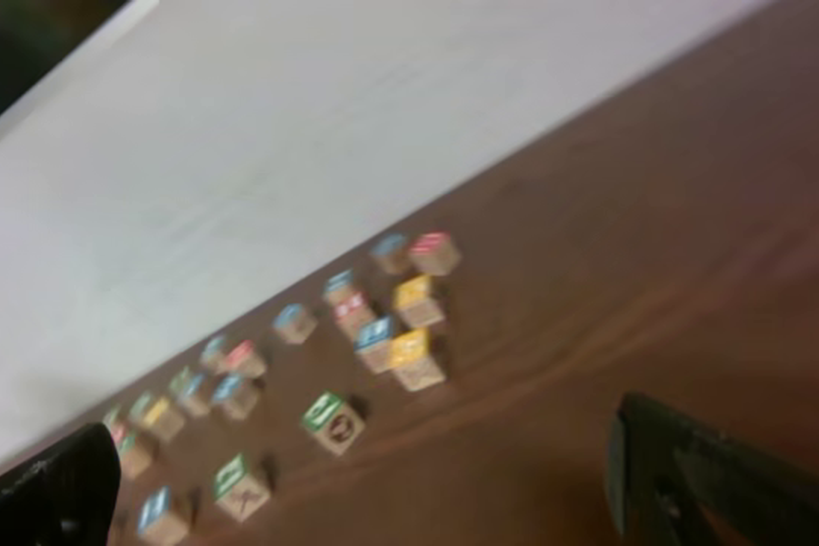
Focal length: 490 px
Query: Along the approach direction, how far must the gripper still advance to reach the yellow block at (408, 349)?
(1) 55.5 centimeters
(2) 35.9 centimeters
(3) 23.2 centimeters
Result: 3
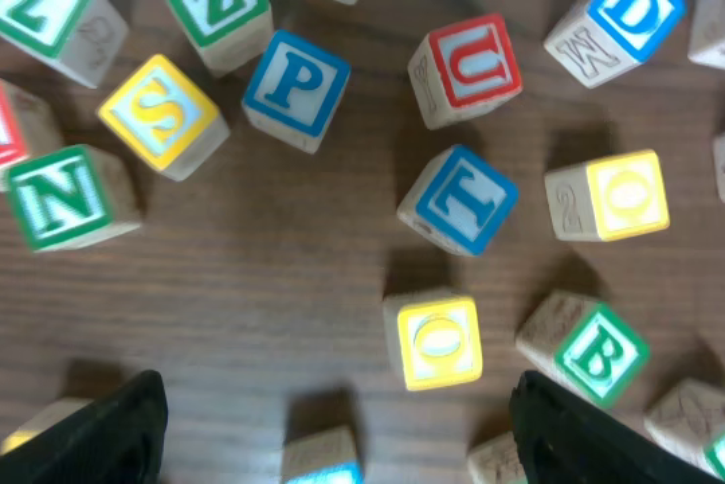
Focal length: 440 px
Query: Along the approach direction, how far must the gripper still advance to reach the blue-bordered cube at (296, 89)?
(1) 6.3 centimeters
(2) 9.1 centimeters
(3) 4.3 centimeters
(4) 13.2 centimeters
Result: 2
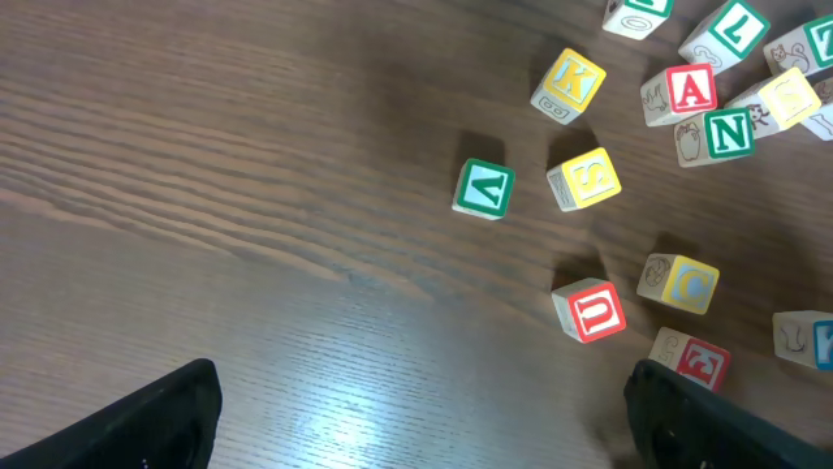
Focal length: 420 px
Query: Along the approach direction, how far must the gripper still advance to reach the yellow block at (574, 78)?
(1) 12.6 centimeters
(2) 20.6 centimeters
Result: 2
